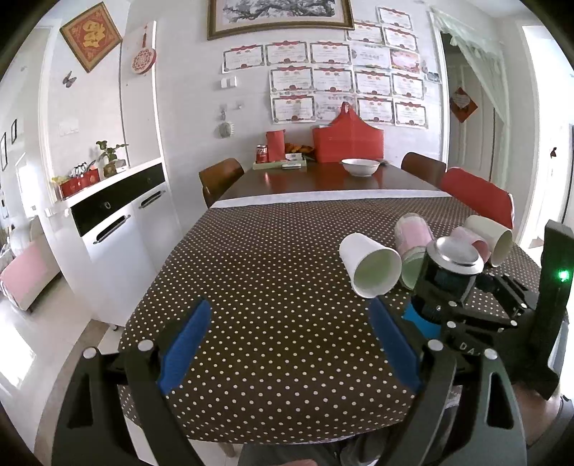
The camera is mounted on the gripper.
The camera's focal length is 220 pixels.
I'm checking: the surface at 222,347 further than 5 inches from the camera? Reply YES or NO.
YES
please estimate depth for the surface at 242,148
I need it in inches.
~53.2 inches
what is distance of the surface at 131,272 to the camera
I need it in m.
~1.031 metres
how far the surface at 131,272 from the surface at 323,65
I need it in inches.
~67.7 inches
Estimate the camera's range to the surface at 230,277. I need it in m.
~0.341 metres
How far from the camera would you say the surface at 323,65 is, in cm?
~106.6 centimetres
